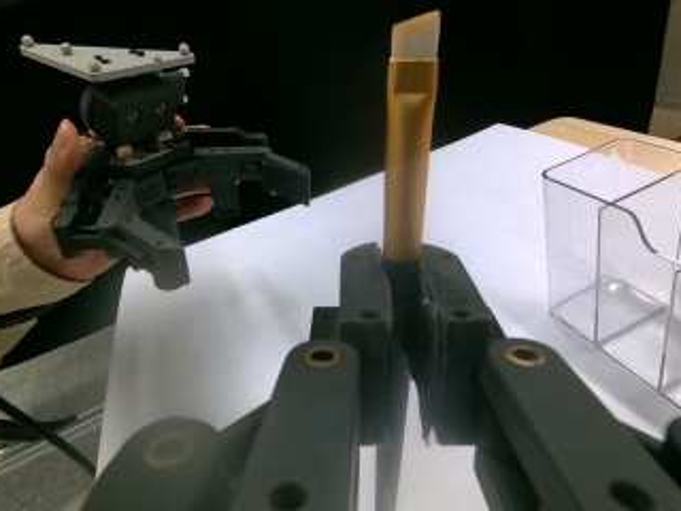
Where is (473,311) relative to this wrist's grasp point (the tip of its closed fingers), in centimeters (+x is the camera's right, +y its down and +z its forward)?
(1.0, 0.3, -3.6)

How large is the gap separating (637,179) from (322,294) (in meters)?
0.237

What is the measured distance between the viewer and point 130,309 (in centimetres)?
45.0

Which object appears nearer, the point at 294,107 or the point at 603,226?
the point at 603,226

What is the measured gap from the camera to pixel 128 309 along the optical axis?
17.77 inches

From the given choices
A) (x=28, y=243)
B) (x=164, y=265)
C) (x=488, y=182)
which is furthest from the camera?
(x=488, y=182)

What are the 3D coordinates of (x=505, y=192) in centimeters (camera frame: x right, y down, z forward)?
(16.1, -6.1, 44.5)

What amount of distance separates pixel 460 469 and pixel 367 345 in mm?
189

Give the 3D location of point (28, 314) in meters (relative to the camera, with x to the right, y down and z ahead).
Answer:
(-0.206, 0.039, 0.310)

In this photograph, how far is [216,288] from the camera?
440 millimetres

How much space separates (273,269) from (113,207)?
0.211 metres

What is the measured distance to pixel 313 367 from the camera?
0.212ft

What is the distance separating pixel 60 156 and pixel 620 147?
1.017ft

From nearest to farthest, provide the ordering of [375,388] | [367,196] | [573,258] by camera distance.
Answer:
[375,388]
[573,258]
[367,196]

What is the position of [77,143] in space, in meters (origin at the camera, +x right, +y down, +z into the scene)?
(-0.143, -0.061, 0.255)

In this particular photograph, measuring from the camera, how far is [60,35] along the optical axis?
77.4 cm

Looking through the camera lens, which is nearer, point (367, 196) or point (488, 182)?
point (488, 182)

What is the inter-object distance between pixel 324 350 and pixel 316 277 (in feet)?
1.121

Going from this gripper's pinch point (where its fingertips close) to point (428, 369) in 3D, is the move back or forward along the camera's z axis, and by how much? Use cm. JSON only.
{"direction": "back", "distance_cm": 2.9}

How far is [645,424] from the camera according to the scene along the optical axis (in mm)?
221

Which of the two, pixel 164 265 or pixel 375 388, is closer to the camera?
pixel 375 388

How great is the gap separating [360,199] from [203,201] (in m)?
0.236

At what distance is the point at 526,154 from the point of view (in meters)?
0.499

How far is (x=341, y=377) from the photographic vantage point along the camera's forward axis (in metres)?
0.062

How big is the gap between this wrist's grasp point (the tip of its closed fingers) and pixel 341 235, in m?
0.350

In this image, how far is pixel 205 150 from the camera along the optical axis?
11.84 inches

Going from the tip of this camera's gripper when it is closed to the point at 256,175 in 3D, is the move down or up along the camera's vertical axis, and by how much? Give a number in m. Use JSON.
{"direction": "up", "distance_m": 0.059}
